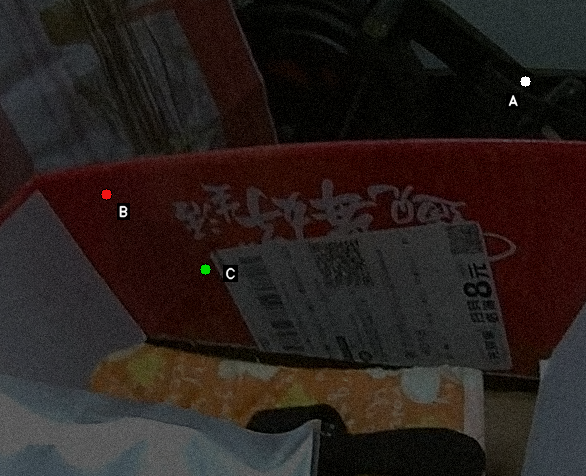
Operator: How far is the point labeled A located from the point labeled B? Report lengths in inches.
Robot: 21.6 inches
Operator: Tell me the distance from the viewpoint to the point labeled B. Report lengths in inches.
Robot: 11.9 inches
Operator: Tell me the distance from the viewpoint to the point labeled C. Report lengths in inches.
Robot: 12.0 inches
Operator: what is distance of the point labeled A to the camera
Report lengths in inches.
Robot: 26.9 inches
